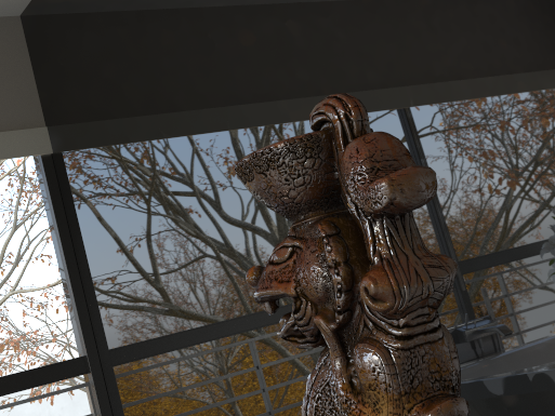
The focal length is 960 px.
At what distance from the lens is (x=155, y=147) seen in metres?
4.19

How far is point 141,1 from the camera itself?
13.4ft

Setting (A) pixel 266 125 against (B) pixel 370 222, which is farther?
(A) pixel 266 125

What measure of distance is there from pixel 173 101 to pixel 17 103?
4.91ft

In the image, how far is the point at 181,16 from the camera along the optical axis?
385 centimetres

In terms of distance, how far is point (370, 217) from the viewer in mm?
549

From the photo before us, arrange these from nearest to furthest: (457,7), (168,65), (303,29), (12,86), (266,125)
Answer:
(457,7) → (303,29) → (266,125) → (168,65) → (12,86)

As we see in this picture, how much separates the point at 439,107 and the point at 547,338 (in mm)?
697

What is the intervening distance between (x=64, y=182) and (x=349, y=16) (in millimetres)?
2519

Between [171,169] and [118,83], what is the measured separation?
1.88ft

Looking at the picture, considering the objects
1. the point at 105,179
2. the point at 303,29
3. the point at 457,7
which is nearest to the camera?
the point at 457,7

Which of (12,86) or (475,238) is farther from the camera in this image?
(12,86)

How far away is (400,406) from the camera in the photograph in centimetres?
55

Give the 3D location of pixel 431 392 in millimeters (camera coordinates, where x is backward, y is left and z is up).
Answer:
(-555, -86, -104)

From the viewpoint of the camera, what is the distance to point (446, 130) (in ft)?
9.06

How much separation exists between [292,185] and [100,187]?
167 inches

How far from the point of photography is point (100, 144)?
465 centimetres

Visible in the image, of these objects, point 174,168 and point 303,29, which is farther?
point 174,168

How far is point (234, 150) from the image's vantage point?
3.68 m

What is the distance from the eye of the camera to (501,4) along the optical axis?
8.30 ft

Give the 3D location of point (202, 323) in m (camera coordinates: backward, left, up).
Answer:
(-4.08, 0.32, -0.49)

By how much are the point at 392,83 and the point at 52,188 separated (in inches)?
107

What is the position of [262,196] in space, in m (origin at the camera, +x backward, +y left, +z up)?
(-0.60, 0.01, 0.01)
